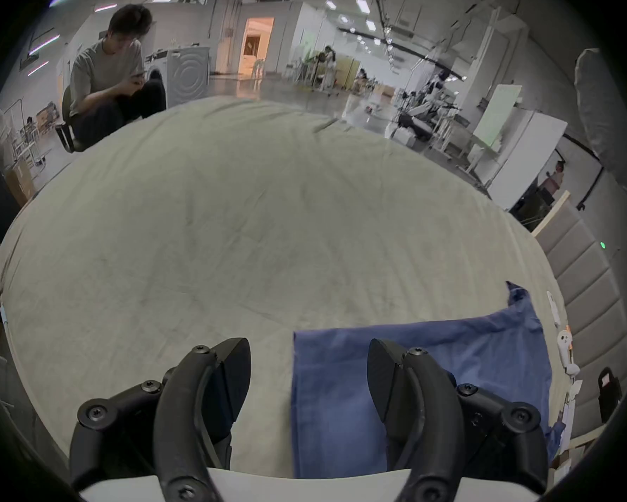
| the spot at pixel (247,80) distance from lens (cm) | 360.5 |
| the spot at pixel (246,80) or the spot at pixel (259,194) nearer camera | spot at pixel (259,194) |
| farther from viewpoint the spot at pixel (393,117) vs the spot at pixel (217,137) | spot at pixel (393,117) |
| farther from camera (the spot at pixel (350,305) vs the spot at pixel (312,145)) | spot at pixel (312,145) |
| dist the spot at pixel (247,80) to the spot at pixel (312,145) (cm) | 530.5 |
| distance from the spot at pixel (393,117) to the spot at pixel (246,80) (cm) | 361.9 |
